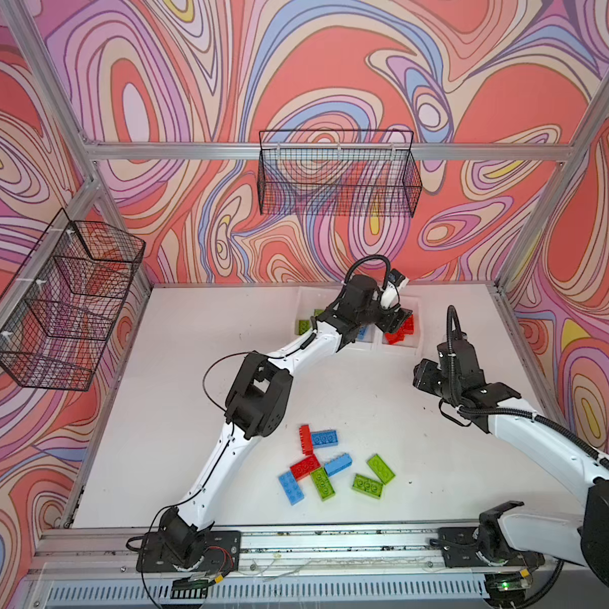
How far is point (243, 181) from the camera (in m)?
1.01
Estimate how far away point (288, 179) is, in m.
1.01
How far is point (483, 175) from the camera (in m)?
1.01
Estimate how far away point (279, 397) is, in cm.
61.7
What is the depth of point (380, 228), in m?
1.14
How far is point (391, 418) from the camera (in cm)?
93.7
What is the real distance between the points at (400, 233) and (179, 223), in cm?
66.7
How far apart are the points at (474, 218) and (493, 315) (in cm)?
31.1
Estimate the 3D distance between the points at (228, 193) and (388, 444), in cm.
79.2
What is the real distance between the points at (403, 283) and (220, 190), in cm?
56.5
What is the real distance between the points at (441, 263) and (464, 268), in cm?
9.2
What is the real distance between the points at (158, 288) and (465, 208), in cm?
100.8
